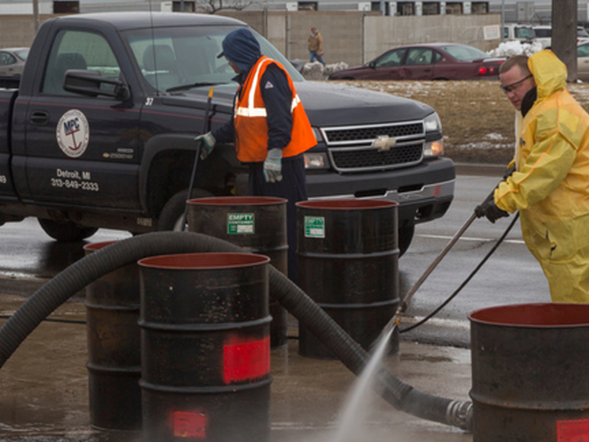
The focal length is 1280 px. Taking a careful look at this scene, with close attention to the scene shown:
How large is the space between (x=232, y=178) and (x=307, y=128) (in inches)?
36.8

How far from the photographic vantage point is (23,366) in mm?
7580

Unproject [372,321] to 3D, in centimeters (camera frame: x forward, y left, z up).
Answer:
(756, -46, -59)

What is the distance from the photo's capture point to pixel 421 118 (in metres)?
10.4

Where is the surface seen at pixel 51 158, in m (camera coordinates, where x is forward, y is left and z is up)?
(10.26, 1.97, 0.50)

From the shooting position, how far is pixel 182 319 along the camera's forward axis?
5.53 m

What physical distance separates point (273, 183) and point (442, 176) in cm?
215

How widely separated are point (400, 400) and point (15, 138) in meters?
5.41

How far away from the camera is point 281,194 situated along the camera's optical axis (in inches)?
345

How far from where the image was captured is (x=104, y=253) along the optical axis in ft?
18.5

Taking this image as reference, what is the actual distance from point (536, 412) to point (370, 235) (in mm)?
3391

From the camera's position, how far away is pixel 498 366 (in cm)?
424

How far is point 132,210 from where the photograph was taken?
9.93 m

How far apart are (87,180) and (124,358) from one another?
4.06m

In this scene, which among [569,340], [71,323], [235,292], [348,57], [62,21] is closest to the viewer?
[569,340]

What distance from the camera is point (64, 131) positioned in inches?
400

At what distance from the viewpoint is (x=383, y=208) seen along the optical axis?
7531 mm

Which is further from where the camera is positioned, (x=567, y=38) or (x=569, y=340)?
(x=567, y=38)

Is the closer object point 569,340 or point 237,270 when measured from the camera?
point 569,340

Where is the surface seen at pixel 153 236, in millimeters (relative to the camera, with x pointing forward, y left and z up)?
(5785, 642, -71)

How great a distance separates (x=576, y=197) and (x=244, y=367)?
183cm

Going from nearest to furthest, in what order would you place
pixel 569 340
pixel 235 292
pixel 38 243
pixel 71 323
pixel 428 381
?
pixel 569 340, pixel 235 292, pixel 428 381, pixel 71 323, pixel 38 243
